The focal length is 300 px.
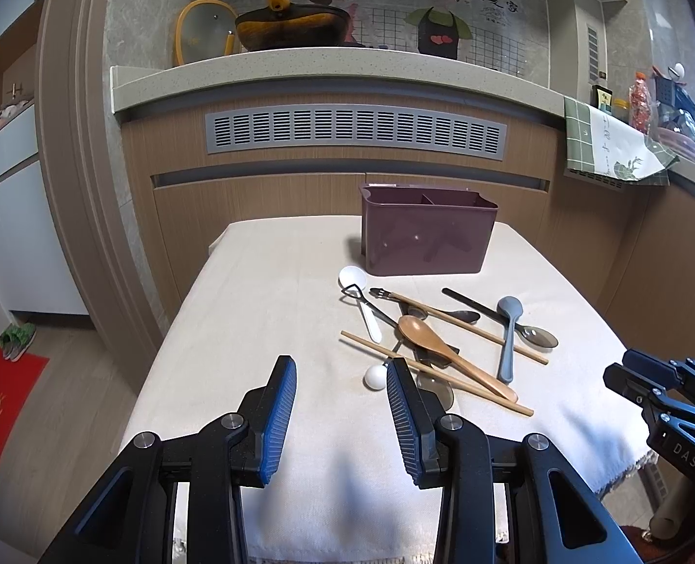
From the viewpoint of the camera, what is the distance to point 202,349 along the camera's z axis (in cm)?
28.3

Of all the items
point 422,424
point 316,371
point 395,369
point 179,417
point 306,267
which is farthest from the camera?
point 306,267

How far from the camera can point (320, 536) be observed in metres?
0.142

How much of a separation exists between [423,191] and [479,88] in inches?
10.43

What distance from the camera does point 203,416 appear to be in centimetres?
21.8

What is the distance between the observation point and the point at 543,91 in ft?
1.400

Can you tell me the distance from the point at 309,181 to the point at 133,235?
1.329ft

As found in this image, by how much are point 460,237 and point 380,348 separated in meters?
0.199

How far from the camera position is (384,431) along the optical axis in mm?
218

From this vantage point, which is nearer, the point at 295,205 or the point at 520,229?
the point at 295,205

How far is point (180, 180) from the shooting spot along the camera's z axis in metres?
0.521

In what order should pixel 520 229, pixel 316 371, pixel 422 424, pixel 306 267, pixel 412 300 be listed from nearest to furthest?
pixel 422 424
pixel 316 371
pixel 412 300
pixel 306 267
pixel 520 229

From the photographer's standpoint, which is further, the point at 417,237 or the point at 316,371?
the point at 417,237

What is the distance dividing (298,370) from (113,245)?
0.472 meters

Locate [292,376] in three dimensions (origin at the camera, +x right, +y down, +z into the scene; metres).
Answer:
(-0.022, 0.037, 0.113)

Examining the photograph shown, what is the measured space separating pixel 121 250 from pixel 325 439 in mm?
549

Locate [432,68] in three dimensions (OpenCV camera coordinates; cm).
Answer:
(15.2, -37.6, 41.6)

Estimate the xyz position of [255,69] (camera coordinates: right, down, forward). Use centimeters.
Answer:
(-15.3, -36.3, 39.9)

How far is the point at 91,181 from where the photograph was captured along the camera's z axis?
0.371 metres

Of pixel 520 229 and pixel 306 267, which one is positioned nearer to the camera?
pixel 306 267

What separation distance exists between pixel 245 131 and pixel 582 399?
2.101 feet

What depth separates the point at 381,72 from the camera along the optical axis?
0.421 m

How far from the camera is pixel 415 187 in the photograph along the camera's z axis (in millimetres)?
420
